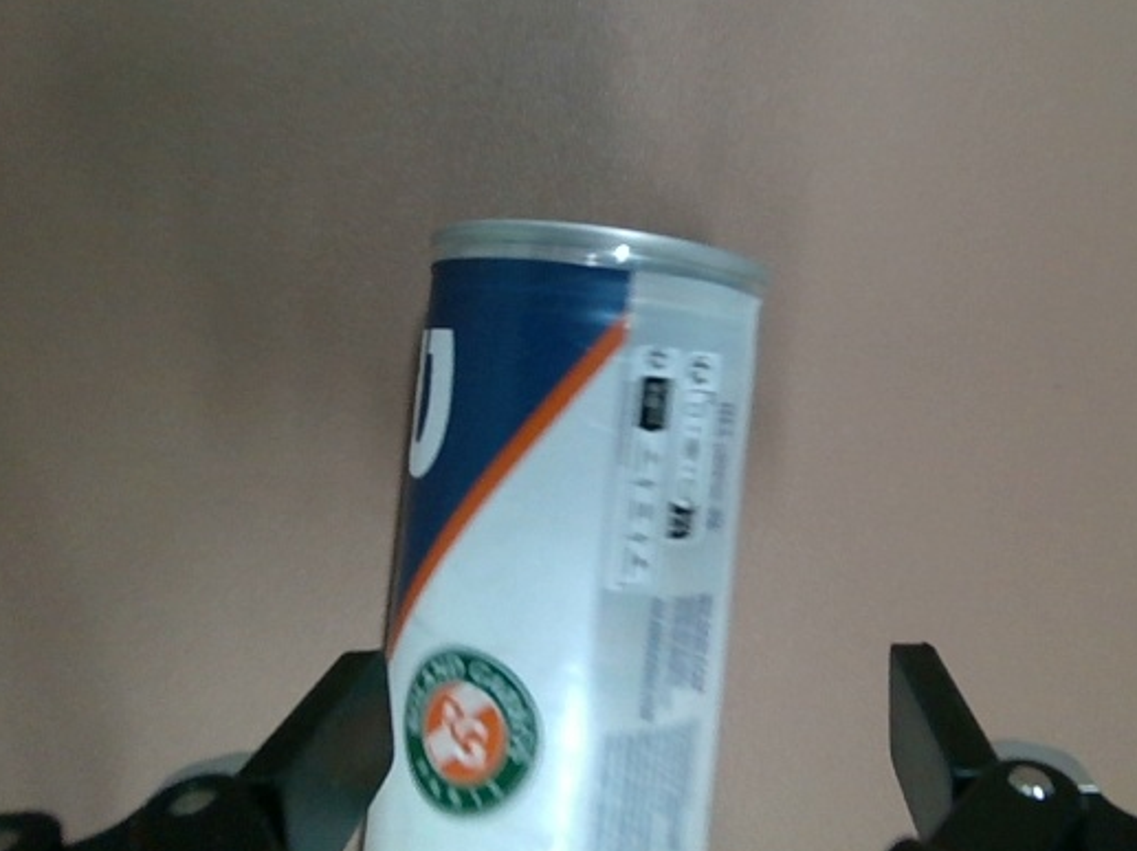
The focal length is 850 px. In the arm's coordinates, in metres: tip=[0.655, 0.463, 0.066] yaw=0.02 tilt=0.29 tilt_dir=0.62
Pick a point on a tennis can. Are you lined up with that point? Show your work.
Tennis can: at (572, 575)
Where the gripper would land: (642, 669)
Error right in the image ≈ -0.014 m
Error up in the image ≈ 0.019 m
Image right, in the arm's axes = (cos(yaw), sin(yaw)) = (cos(0.02), sin(0.02)) = (1.000, 0.020)
Image up, in the arm's axes = (-sin(yaw), cos(yaw)) = (-0.020, 1.000)
Move = error right × image right + error up × image up = -0.014 × (1.000, 0.020) + 0.019 × (-0.020, 1.000) = (-0.014, 0.019) m
New position = tip + move = (0.655, 0.463) + (-0.014, 0.019) = (0.641, 0.482) m
Length of the move = √((-0.014)² + 0.019²) = 0.024 m
Lined up (within 0.02 m)? 0.024 ≥ 0.02, so no
